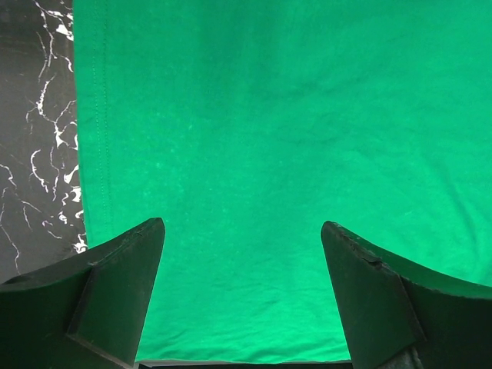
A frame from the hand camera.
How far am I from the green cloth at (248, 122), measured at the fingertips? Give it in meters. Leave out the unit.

0.114

